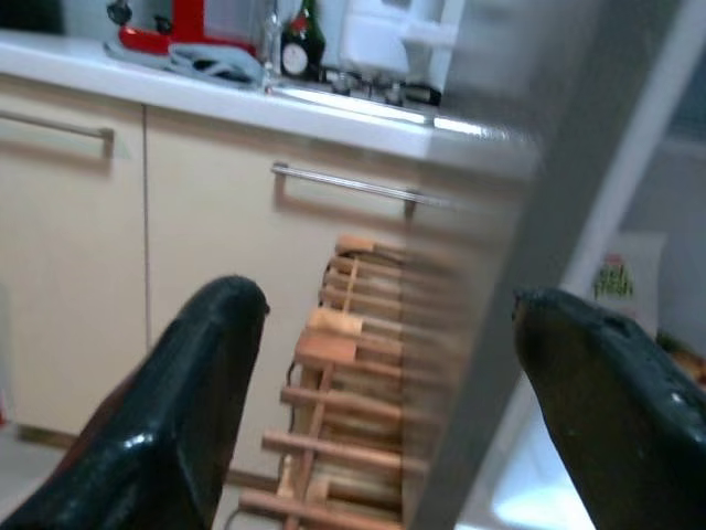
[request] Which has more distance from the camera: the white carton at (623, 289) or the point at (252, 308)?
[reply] the white carton at (623, 289)
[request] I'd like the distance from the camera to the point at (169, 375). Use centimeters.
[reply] 6.2 centimeters
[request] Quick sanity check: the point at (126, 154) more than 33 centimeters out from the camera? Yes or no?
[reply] yes
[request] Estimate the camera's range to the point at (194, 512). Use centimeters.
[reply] 6.4 centimeters
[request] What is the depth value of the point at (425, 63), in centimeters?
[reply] 85.3 centimeters
